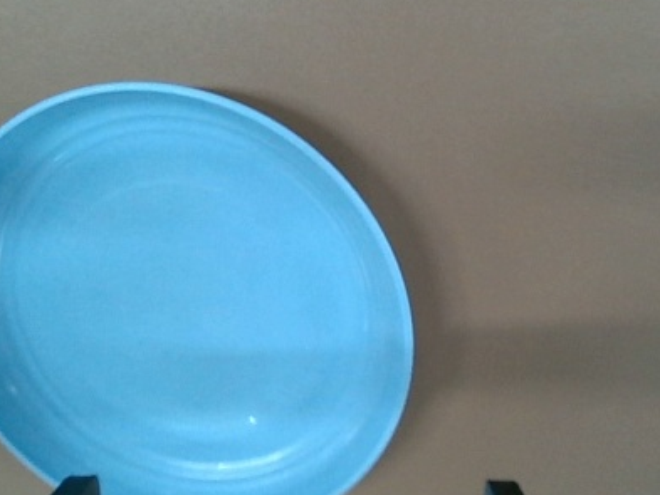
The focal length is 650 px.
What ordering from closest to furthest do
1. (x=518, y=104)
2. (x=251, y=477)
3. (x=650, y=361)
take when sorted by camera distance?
(x=518, y=104) → (x=650, y=361) → (x=251, y=477)

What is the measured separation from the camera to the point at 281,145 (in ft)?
0.789

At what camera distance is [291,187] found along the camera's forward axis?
0.251 meters

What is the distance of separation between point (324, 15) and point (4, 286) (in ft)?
0.587

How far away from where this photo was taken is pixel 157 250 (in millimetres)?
271

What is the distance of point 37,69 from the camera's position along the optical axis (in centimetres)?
25.8

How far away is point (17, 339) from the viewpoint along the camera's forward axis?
0.959ft

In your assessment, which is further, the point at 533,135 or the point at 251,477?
the point at 251,477

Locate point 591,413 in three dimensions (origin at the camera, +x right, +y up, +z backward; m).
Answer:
(0.111, -0.070, -0.270)

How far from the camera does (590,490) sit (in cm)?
28.2

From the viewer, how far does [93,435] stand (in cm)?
30.2

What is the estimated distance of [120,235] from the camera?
271 mm

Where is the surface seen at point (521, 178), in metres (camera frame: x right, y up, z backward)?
(0.072, 0.026, -0.244)

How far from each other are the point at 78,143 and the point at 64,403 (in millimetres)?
122

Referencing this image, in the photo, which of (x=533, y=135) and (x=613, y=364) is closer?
(x=533, y=135)

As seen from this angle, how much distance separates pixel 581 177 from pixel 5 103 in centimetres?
22.8

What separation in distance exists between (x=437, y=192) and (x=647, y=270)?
0.087 meters

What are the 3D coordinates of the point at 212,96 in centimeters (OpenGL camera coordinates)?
(-4.1, 5.3, -23.0)

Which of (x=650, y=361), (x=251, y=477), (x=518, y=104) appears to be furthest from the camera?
(x=251, y=477)

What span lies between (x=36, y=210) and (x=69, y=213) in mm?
14

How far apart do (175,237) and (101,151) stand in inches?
1.74

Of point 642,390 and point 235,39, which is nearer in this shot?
point 235,39

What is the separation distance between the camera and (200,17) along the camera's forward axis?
0.242 metres
